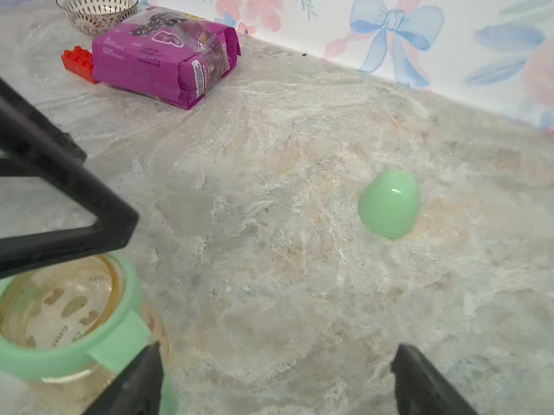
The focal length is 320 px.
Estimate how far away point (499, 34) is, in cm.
47.0
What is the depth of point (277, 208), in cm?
34.1
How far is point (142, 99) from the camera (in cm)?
43.5
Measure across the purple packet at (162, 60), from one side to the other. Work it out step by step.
Physical span ≈ 12.2 cm
Opposite edges: (151, 96), (178, 11)
Span in pixels = √((178 − 151)² + (96 − 11)²) = 89 px
